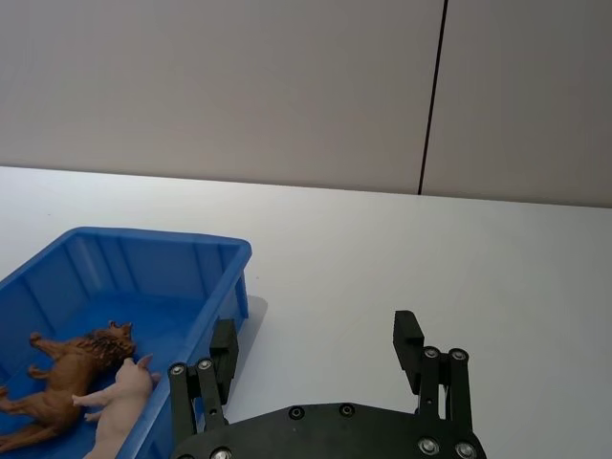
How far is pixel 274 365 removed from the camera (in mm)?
298

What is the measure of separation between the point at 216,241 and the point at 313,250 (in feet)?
0.44

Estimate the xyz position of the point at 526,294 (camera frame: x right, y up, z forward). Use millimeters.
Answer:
(212, -61, 357)

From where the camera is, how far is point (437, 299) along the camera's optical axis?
35.5 cm

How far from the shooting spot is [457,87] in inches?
17.96

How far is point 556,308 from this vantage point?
0.34 metres

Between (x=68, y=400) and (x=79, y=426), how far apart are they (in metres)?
0.02

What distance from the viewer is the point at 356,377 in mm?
287

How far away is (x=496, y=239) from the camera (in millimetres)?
434

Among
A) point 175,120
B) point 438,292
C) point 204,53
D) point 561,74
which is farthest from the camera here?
point 175,120

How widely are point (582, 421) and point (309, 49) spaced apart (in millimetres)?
454

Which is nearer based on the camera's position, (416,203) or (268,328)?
(268,328)

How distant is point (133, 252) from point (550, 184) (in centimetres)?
51.1

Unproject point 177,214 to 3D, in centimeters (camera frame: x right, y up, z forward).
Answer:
(-17.0, 2.0, 50.1)

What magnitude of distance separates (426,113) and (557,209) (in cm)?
21.1

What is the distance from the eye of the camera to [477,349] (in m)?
0.30

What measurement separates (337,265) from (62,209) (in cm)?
39.4

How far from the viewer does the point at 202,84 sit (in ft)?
1.71

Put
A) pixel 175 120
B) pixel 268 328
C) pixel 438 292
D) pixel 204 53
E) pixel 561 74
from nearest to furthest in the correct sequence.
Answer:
1. pixel 268 328
2. pixel 438 292
3. pixel 561 74
4. pixel 204 53
5. pixel 175 120

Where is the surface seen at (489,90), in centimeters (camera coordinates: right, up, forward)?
(22.2, 16.8, 45.1)

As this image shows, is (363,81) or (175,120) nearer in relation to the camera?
(363,81)

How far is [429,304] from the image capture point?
1.148 feet
